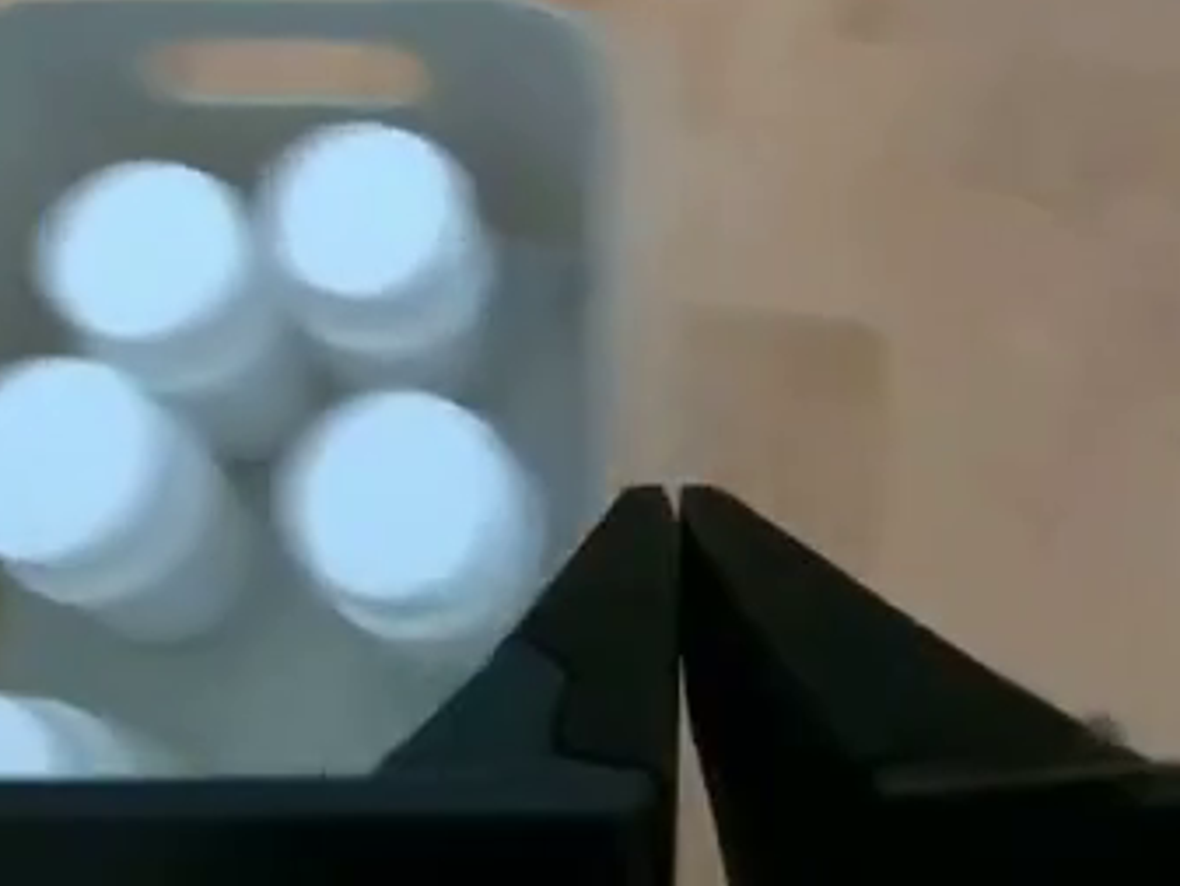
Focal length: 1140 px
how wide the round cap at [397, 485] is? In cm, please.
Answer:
I'd put it at 4.0 cm.
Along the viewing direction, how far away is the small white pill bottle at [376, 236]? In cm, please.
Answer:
Looks like 20.4 cm.
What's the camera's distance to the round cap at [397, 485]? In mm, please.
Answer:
Approximately 187 mm.
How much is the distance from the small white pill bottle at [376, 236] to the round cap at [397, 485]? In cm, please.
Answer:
roughly 4.6 cm
